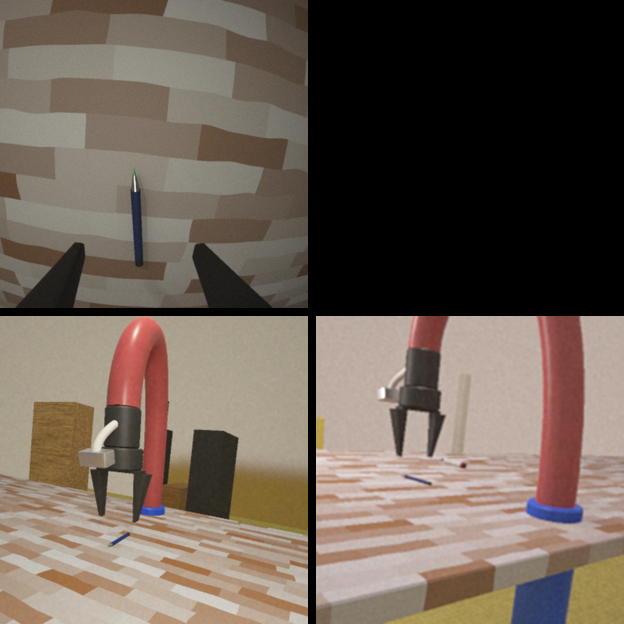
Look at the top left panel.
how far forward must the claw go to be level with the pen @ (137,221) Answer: Roughly 4.0 cm.
